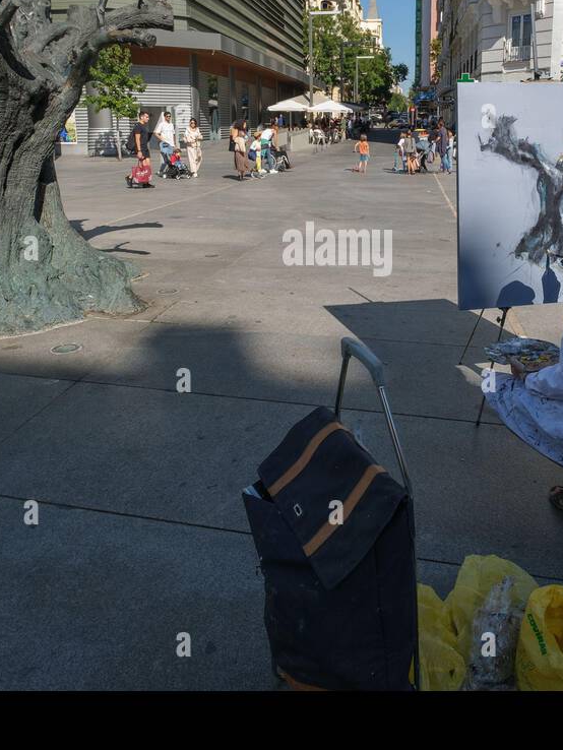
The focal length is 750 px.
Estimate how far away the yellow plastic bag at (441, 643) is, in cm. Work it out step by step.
Opposite edges: (429, 586), (432, 690)
Physical size ≈ 34.7 cm
Size in pixels = √((432 - 429)² + (690 - 586)²) = 104 px
Depth = focal length · physical size / size in pixels = 750 · 34.7 / 104 = 250.2 cm
